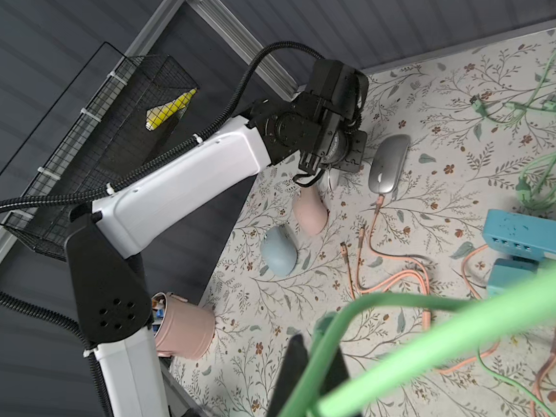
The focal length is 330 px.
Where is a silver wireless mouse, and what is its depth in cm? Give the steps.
Location: (392, 150)
Edge pixels: (379, 194), (396, 135)
Size in pixels = √((396 − 379)² + (194 − 135)²) = 61 px
Real size ≈ 10.9 cm
Distance = focal length × real size ÷ size in pixels = 330 × 10.9 ÷ 61 = 59.0 cm
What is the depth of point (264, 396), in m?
0.518
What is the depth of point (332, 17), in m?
0.711
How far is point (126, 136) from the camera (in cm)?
57.1
